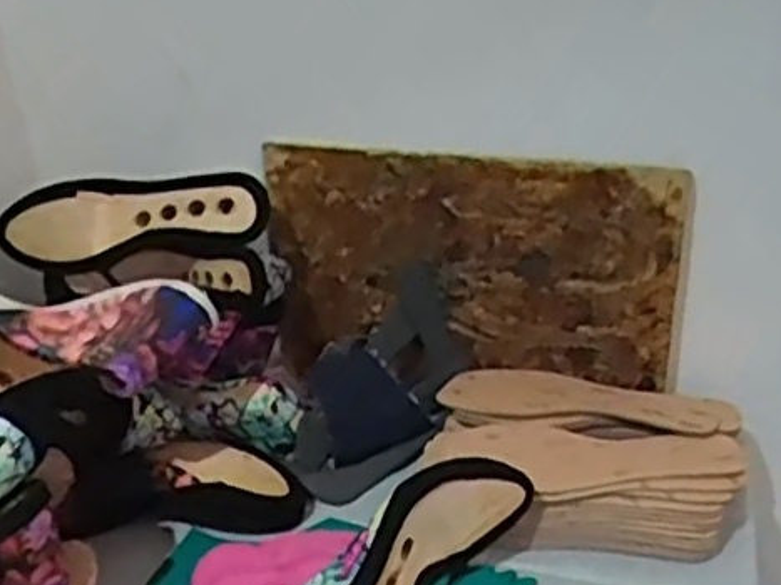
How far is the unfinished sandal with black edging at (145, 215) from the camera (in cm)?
91.8
